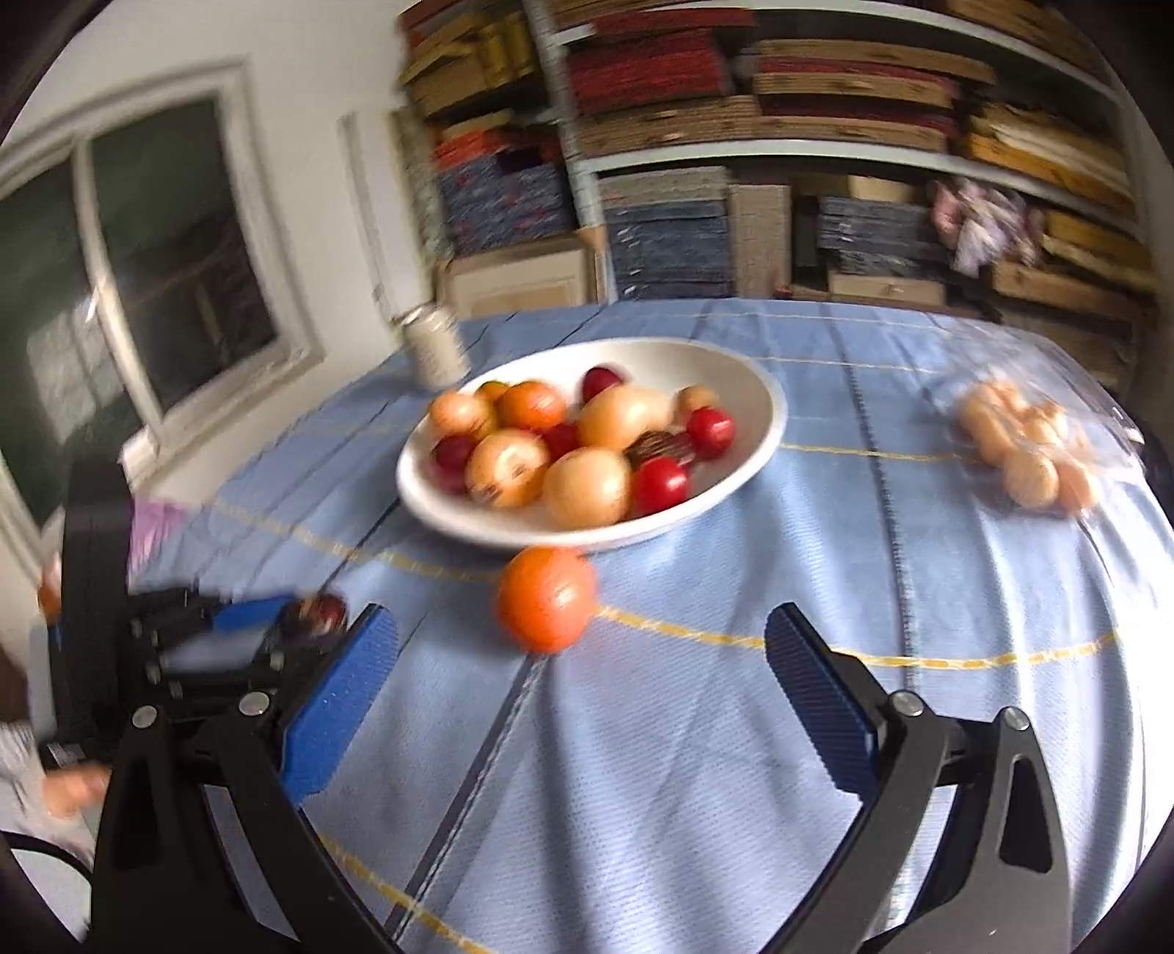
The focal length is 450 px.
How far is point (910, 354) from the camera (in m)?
0.369
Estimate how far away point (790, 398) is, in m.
0.333
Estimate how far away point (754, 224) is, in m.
1.078
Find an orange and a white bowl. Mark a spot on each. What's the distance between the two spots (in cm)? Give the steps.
Orange: at (548, 588), depth ~ 17.2 cm
White bowl: at (666, 365), depth ~ 36.7 cm
Offset across the image ~ 16.4 cm
Depth offset = 36.7 - 17.2 = 19.5 cm
Total distance = sqrt(offset across the image**2 + depth offset**2) = sqrt(16.4**2 + 19.5**2) = 25.5 cm
